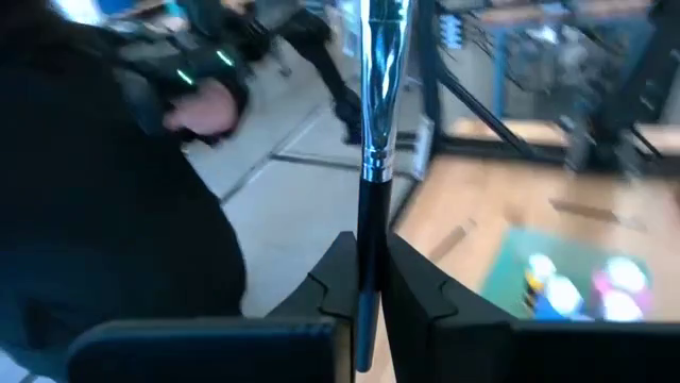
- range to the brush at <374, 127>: 0.080 meters
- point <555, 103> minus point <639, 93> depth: 1.803 meters
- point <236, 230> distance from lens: 2.214 meters
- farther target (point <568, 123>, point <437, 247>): point <568, 123>
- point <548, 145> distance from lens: 0.812 meters
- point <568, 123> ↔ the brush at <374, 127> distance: 0.991 meters
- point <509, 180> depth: 0.778 meters
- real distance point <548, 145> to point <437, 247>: 0.399 meters
